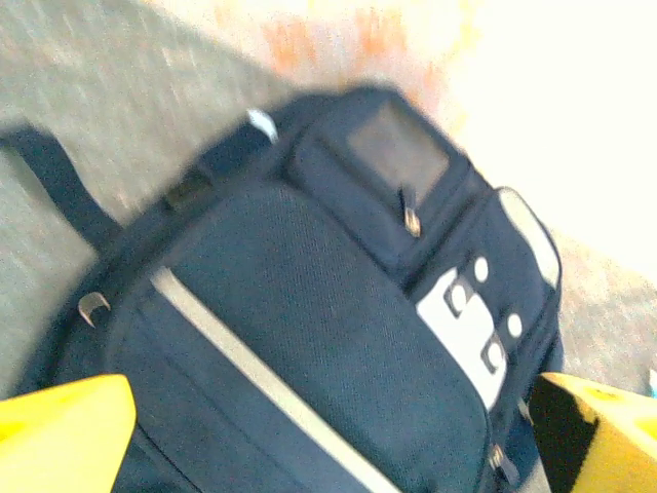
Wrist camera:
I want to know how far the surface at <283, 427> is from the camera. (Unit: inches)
8.0 in
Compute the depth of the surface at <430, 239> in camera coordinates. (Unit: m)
0.303 m
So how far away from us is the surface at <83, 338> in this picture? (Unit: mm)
215 mm
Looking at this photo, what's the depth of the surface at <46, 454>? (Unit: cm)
6.9 cm
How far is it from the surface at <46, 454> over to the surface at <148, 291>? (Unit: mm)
140 mm
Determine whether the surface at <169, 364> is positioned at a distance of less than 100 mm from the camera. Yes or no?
no
